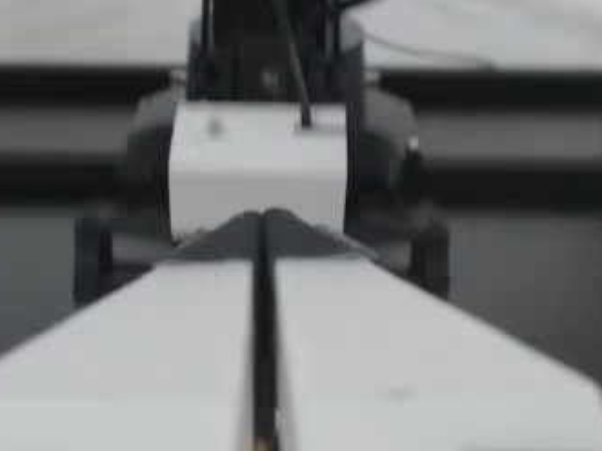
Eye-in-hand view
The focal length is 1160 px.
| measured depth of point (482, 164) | 756 millimetres |
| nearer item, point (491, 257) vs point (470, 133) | Point (491, 257) |
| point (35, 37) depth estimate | 953 millimetres |
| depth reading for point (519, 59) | 957 millimetres |
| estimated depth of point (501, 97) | 891 millimetres |
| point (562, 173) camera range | 752 millimetres |
